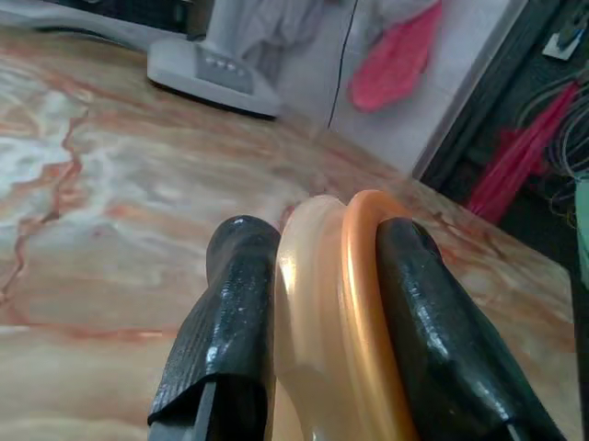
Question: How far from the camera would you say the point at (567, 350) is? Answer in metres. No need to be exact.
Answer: roughly 0.38 metres

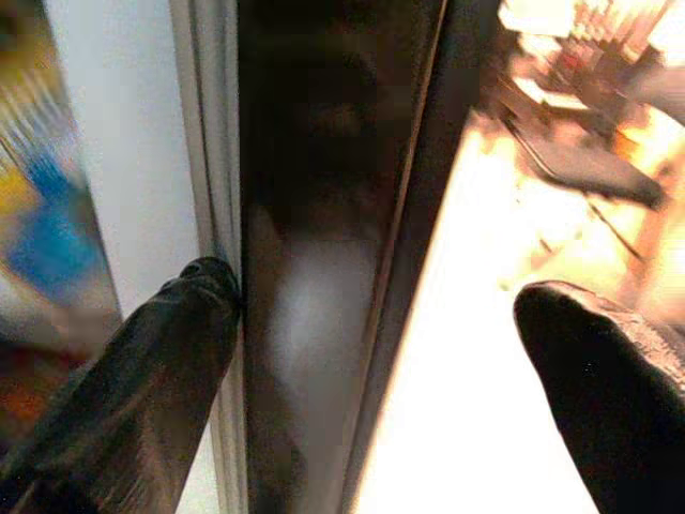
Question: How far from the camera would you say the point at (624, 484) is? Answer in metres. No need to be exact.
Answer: roughly 0.07 metres

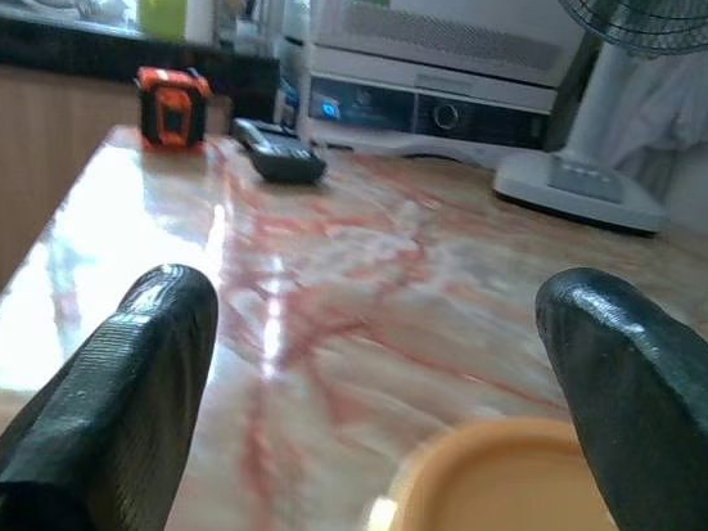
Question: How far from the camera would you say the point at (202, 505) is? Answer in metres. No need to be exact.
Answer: roughly 0.21 metres

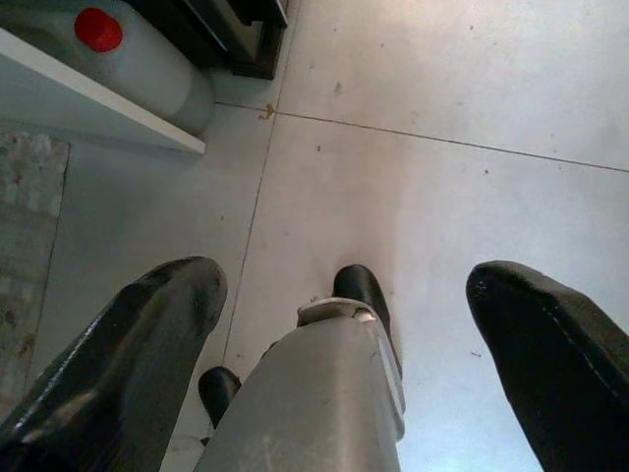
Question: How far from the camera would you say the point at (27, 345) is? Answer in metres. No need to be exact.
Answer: roughly 0.72 metres

